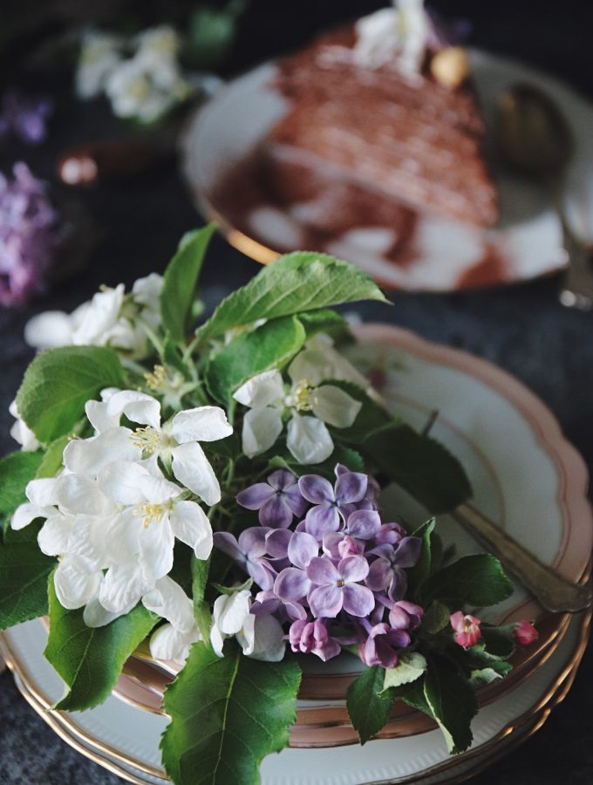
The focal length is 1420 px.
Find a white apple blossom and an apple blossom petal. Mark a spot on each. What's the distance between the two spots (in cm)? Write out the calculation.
White apple blossom: at (151, 439), depth ≈ 35.3 cm
Apple blossom petal: at (100, 451), depth ≈ 35.5 cm
Difference in the image plane ≈ 1.3 cm
Depth difference = 35.5 - 35.3 = 0.2 cm
Distance = √(difference in the image plane² + depth difference²) = √(1.3² + 0.2²) = 1.3 cm
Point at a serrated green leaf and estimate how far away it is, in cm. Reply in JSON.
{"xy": [292, 291], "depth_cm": 38.3}
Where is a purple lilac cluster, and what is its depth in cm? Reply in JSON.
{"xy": [328, 565], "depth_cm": 35.1}
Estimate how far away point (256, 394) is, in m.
0.372
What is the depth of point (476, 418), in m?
0.467
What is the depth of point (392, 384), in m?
0.480
